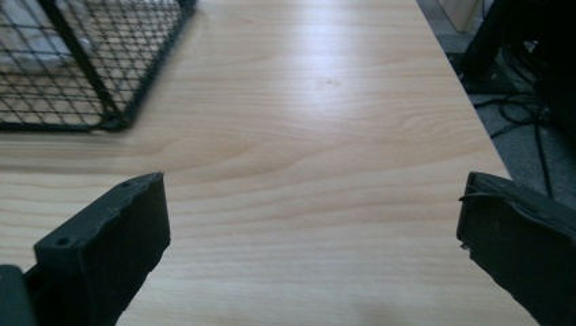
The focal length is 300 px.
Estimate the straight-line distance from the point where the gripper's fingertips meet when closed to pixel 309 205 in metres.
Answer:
0.052

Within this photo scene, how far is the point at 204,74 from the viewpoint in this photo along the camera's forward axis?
0.240 metres

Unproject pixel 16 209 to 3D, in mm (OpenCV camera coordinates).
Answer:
(-150, 26, 162)

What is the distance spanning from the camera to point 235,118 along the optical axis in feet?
0.679

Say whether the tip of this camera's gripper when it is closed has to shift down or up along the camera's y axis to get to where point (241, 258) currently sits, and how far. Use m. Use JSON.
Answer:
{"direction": "down", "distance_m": 0.038}

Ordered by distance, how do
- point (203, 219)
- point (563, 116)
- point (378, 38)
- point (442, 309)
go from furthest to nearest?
point (563, 116) > point (378, 38) > point (203, 219) > point (442, 309)

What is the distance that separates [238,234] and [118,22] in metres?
0.264

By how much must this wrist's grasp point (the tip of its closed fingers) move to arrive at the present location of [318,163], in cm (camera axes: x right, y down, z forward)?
(1.1, -0.8, 6.9)

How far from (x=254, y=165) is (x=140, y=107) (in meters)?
0.102

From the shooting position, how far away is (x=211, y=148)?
0.189m

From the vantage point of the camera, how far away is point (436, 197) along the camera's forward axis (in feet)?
0.542

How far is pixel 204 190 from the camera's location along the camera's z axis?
0.555 feet

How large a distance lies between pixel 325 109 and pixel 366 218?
0.294ft

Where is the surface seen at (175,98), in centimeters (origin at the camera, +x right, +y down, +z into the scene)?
(-8.3, -4.9, 22.1)

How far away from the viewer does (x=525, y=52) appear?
4.179ft

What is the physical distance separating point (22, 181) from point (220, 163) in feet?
0.387

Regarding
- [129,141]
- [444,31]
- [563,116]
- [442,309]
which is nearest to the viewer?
[442,309]

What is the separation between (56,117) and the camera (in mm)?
208

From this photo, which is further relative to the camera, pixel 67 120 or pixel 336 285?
pixel 67 120

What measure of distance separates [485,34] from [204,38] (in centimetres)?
140.8

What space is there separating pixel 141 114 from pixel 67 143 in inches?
1.96

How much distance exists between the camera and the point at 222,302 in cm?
13.1

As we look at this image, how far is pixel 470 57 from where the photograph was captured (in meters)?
1.333

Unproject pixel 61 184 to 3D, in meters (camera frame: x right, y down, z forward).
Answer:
(-0.133, 0.012, 0.173)

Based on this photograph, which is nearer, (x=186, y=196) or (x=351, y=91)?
(x=186, y=196)

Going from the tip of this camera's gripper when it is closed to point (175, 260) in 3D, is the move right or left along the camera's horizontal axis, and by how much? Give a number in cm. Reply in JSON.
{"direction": "left", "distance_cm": 6.3}
